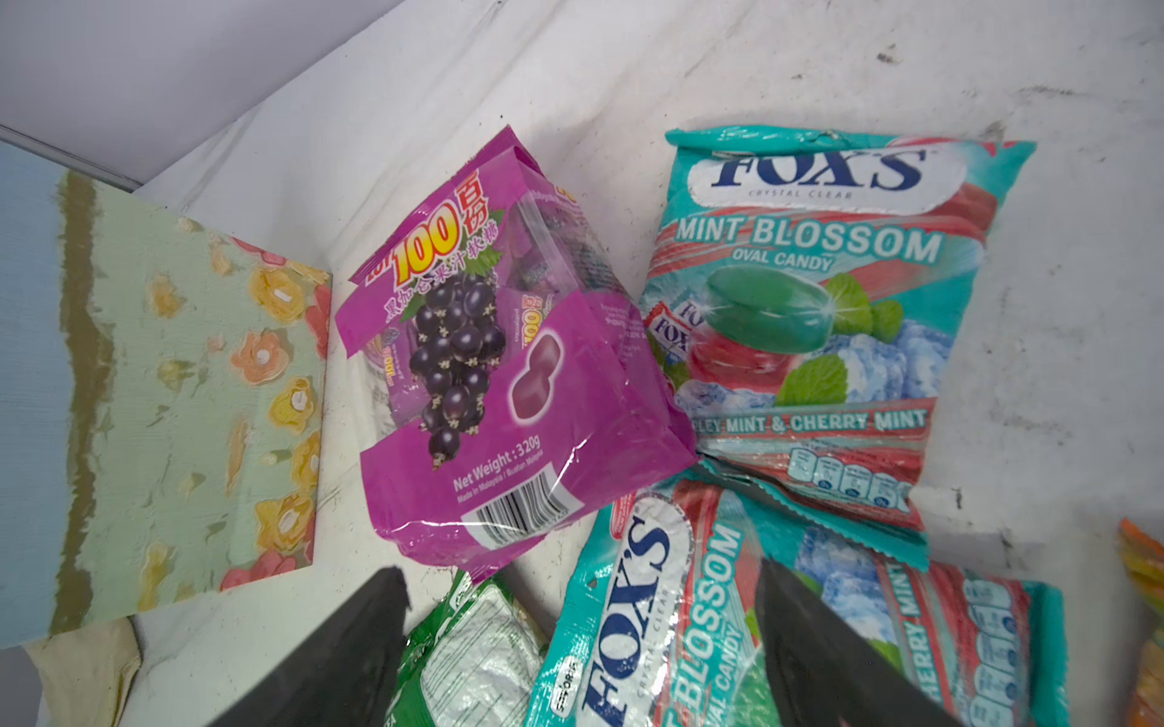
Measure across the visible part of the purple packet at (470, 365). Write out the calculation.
Actual span ≈ 14.0 cm
Edge pixels: (365, 423), (619, 285)
Span in the image = √((619 - 365)² + (423 - 285)²) = 289 px
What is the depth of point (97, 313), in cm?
19.7
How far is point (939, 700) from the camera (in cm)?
12.5
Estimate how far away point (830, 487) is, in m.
0.151
